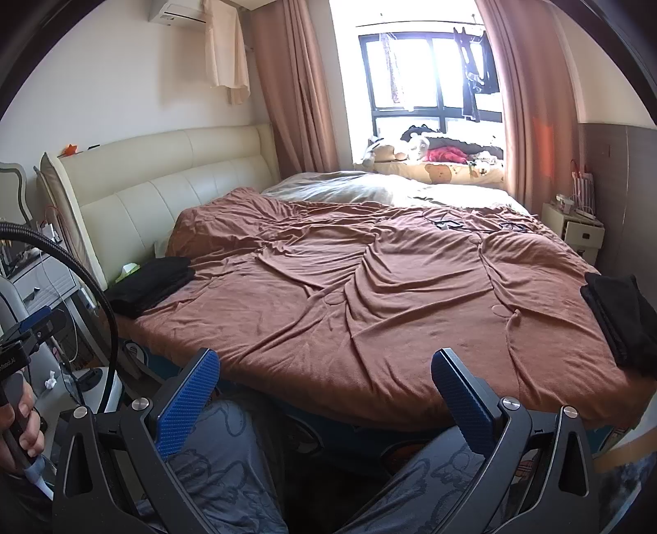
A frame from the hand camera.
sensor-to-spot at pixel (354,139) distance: 161.6 centimeters.
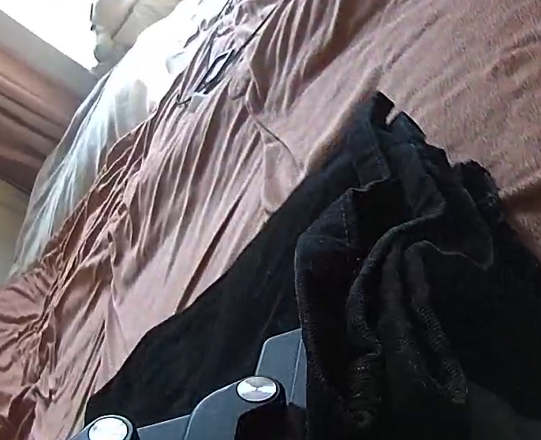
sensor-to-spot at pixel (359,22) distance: 39.2 centimeters.
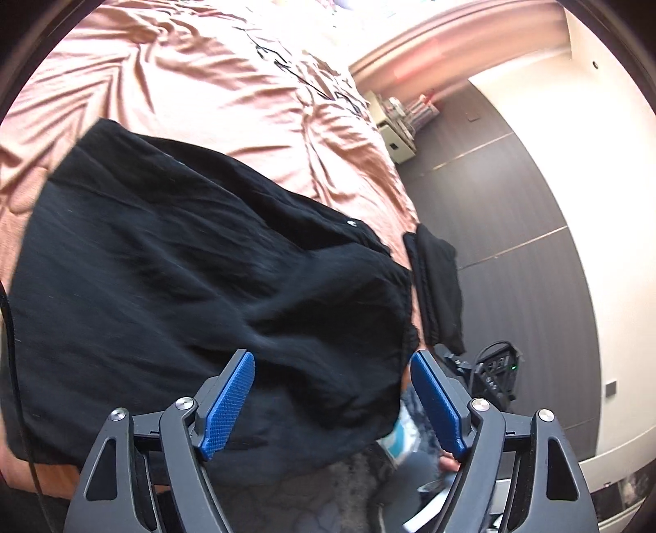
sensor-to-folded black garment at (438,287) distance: 55.6 centimeters.
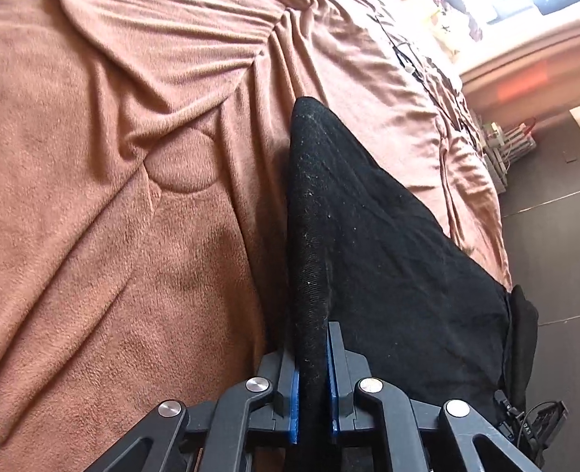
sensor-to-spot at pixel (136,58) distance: 16.0 centimeters.
